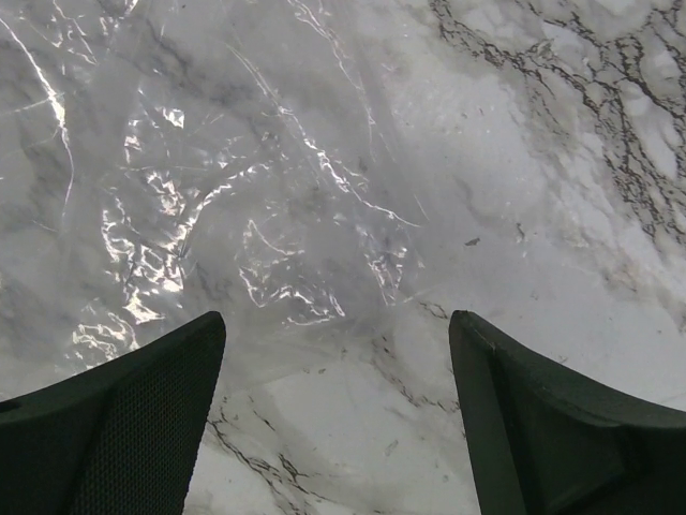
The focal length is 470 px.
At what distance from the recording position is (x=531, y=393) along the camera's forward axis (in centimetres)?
8.5

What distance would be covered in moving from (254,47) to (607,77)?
0.453 feet

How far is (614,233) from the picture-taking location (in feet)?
0.595

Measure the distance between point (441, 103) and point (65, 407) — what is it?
0.161m

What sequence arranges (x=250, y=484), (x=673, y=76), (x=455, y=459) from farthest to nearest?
(x=250, y=484) > (x=455, y=459) > (x=673, y=76)

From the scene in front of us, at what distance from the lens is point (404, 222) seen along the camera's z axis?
0.195 m

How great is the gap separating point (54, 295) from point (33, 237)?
1.15 inches

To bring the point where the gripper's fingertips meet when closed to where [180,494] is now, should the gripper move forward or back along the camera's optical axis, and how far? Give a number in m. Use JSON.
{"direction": "back", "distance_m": 0.034}

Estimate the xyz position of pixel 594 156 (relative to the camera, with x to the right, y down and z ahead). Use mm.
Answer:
(98, -40, 177)

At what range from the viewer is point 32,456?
0.063 metres

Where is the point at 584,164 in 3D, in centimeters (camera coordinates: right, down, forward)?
(9.5, -3.6, 17.8)

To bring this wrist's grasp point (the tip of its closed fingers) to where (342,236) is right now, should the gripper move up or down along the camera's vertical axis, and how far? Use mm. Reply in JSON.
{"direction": "up", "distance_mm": 29}

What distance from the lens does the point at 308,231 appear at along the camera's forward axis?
202 mm

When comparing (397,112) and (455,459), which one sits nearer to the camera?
(397,112)

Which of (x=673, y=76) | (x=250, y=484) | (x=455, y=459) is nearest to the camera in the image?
(x=673, y=76)

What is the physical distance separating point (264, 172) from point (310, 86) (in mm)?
40

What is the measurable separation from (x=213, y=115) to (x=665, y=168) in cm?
18.3

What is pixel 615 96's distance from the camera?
172mm

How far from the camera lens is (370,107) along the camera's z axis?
0.188 m

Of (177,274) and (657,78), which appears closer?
(657,78)

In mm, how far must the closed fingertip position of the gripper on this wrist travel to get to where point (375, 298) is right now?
56

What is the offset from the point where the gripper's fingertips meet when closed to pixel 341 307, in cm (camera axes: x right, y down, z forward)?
(0.2, 0.2, 5.7)

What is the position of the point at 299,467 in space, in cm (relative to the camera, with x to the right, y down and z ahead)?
(-2.1, 10.3, 22.6)

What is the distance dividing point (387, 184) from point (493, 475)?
119mm

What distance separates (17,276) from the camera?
9.09 inches

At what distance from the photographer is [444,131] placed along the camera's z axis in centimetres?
18.5

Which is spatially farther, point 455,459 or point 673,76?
point 455,459
